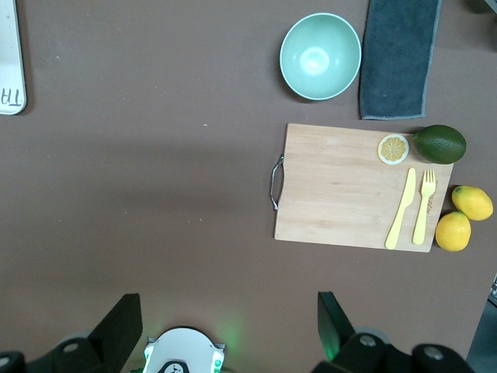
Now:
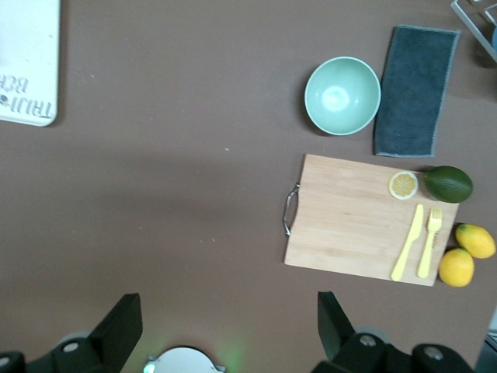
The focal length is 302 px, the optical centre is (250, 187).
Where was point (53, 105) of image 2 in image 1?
[21, 91]
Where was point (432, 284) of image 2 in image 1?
[428, 250]
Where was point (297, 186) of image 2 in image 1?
[282, 157]
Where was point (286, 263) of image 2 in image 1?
[276, 238]
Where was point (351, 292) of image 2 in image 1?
[345, 263]
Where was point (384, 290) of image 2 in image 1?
[380, 259]
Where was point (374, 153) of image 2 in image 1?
[360, 117]
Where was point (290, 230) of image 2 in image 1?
[277, 204]
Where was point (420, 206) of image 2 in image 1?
[412, 170]
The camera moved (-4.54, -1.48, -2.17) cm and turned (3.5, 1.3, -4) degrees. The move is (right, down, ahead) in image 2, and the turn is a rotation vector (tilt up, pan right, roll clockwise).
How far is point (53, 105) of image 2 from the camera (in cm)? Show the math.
In image 1: (21, 91)
Lens distortion: small
Corrected for the turn = (21, 91) rotated by (-3.5, -1.3, 4) degrees = (21, 94)
Disparity in x = 21 - 53 = -32 px
Pixels from centre = 21 - 250 = -229 px
Depth = (focal length × move right - pixels from centre × move ahead) / disparity = (302 × (-4.54) - (-229) × (-2.17)) / (-32) = (-1371.08 - 496.93) / (-32) = -1868.01 / (-32) = 58.4 cm
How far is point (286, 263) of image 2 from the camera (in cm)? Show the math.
In image 1: (276, 238)
Lens distortion: small
Corrected for the turn = (276, 238) rotated by (-3.5, -1.3, 4) degrees = (265, 259)
Disparity in x = 265 - 286 = -21 px
Pixels from centre = 265 - 250 = 15 px
Depth = (focal length × move right - pixels from centre × move ahead) / disparity = (302 × (-4.54) - 15 × (-2.17)) / (-21) = (-1371.08 - (-32.55)) / (-21) = -1338.53 / (-21) = 63.7 cm
